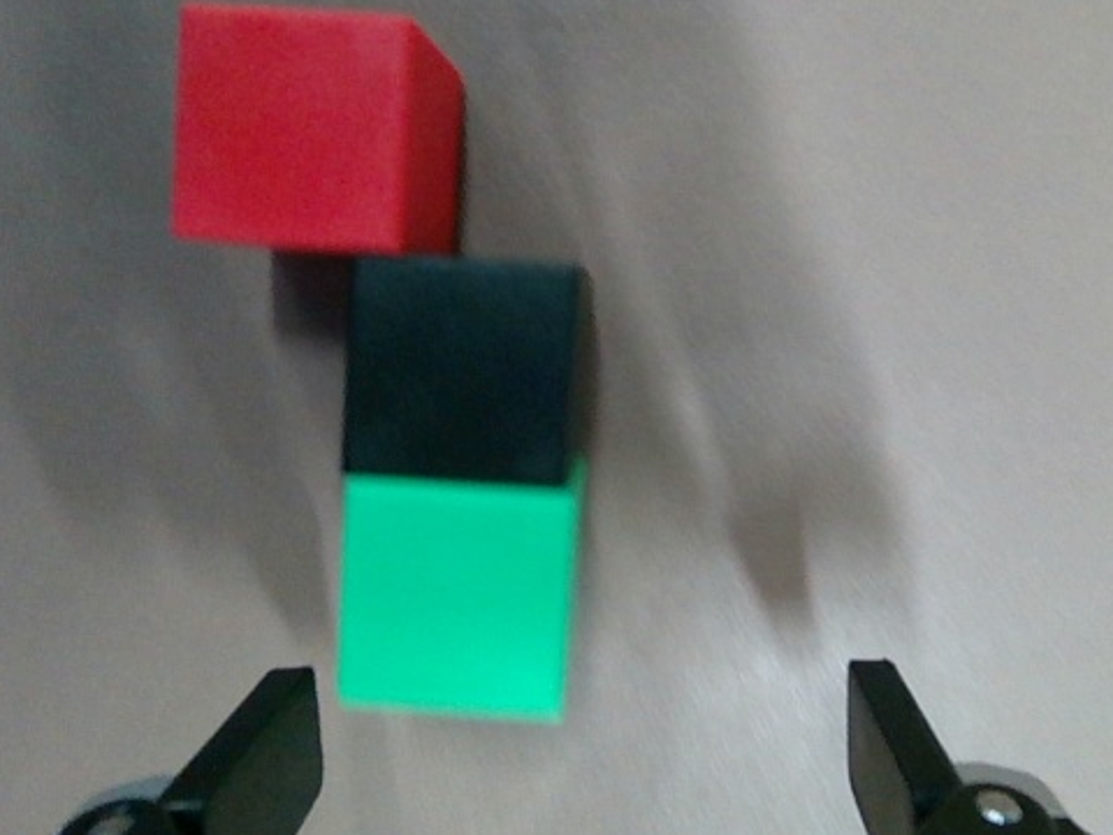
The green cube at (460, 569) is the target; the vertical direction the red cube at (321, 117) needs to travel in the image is down.
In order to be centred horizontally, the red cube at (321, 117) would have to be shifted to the right.
